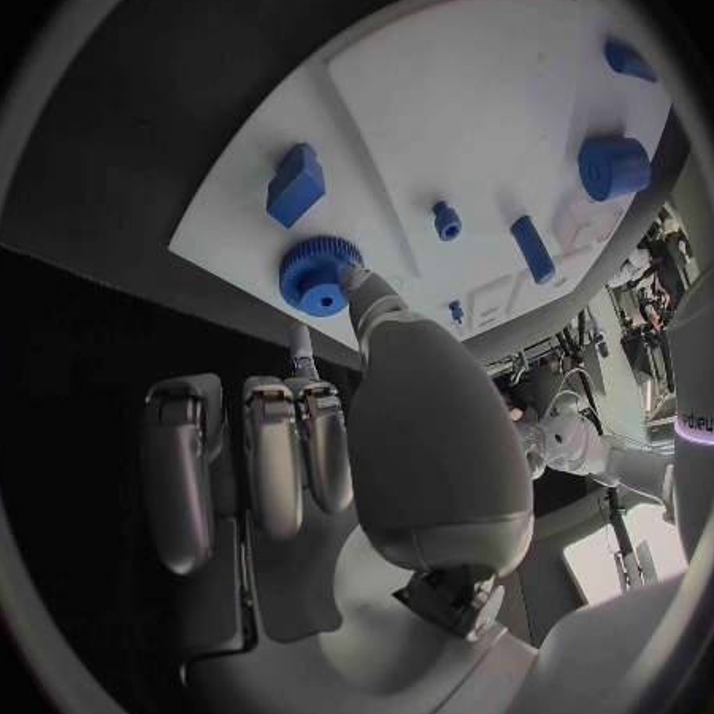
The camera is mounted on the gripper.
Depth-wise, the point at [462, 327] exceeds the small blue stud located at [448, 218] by 20.2 cm.
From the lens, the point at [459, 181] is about 8.6 cm away.
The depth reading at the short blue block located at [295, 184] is 6.4 cm.
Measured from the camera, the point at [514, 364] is 140.6 cm away.
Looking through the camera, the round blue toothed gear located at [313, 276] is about 12.5 cm away.
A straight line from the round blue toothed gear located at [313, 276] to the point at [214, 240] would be 6.1 cm long.
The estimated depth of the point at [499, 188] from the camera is 8.9 cm.
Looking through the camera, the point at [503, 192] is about 9.1 cm away.
